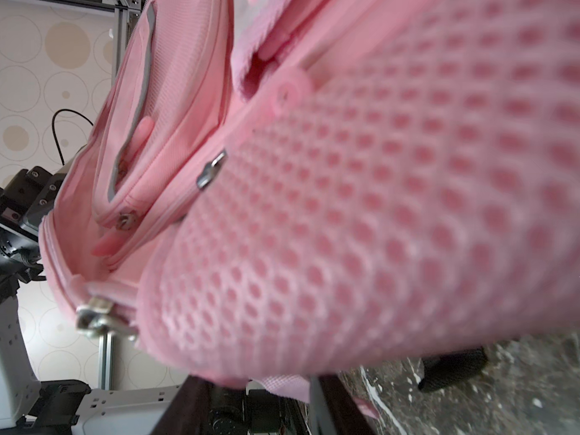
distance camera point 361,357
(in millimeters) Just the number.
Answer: 68
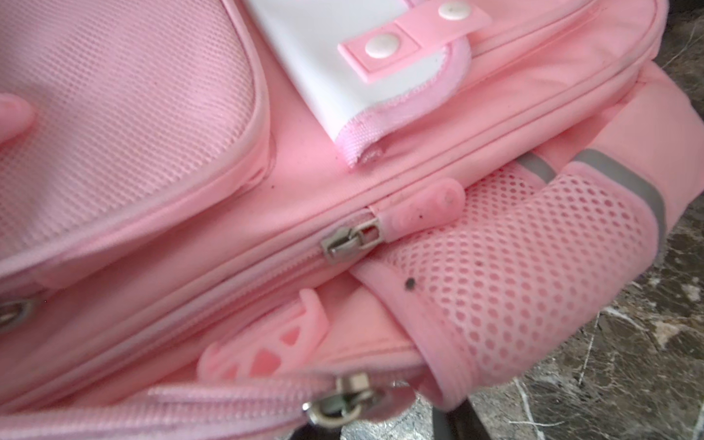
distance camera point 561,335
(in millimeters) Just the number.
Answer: 78
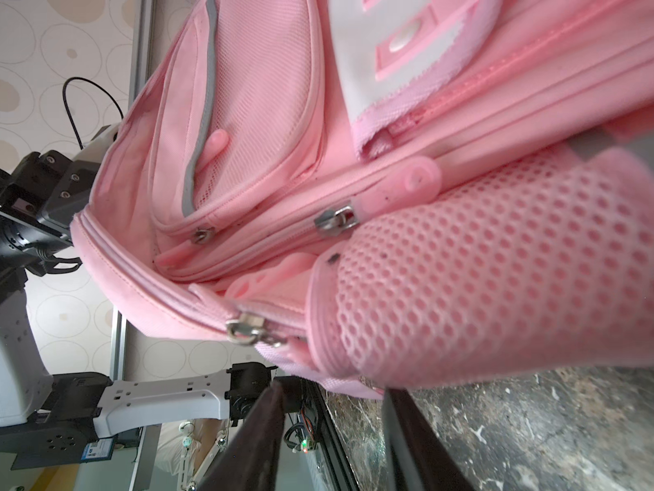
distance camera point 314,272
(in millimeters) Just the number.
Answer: 92
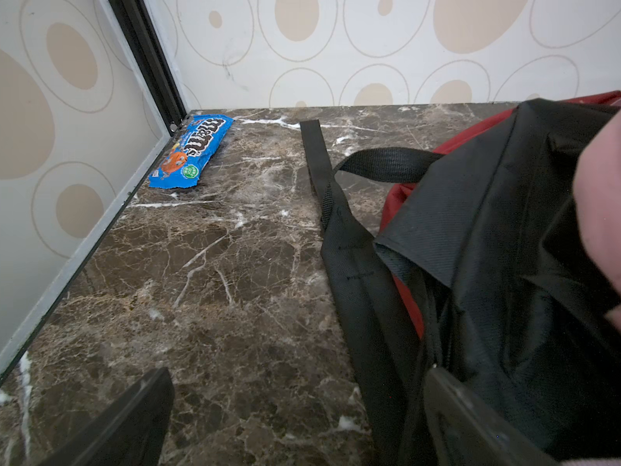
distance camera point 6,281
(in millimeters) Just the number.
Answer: 216
